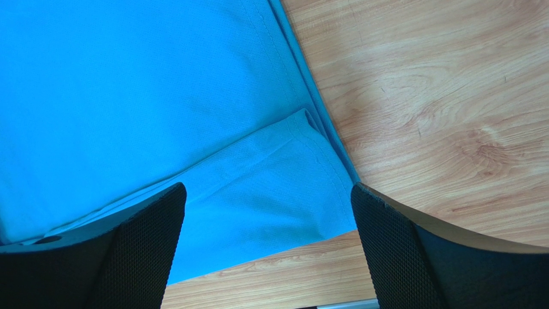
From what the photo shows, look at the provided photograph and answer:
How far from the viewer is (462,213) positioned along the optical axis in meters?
0.21

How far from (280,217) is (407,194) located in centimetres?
10.3

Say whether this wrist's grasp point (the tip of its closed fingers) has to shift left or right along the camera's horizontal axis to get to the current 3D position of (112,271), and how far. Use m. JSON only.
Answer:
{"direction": "left", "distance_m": 0.046}

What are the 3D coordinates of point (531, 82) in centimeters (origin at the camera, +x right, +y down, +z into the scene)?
(16.7, -4.6, 17.5)

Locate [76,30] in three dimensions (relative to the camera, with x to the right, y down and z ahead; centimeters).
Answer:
(-15.4, -9.7, 21.7)

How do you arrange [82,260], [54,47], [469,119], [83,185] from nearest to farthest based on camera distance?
[82,260] → [469,119] → [54,47] → [83,185]

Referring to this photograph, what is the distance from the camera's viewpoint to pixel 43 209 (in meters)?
0.28

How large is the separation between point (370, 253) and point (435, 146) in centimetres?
11.9

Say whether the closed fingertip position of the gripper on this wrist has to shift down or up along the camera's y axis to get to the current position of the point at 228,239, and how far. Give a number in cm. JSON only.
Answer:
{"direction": "down", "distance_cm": 6.1}

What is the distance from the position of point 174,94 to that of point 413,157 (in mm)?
189

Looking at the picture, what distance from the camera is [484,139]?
19.0 centimetres

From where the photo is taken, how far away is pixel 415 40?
17.9 centimetres

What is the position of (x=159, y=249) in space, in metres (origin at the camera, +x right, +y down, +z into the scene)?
(-0.046, 0.039, 0.113)

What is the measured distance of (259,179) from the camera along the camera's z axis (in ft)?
0.75

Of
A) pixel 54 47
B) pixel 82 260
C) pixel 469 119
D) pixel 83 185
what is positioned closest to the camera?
pixel 82 260

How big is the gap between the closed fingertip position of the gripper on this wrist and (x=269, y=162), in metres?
0.07

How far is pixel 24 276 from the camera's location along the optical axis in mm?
53

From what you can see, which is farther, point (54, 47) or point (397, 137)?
point (54, 47)

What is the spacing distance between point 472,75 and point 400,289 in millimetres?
158

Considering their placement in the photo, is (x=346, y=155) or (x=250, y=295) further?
(x=250, y=295)

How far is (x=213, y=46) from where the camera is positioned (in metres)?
0.20

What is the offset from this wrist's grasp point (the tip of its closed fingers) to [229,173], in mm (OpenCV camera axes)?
(-34, -1, 81)

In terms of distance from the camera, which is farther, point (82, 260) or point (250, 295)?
point (250, 295)

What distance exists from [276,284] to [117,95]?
220mm

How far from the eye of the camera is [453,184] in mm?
204

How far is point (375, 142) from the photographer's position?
20.4 centimetres

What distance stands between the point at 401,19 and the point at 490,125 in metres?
0.10
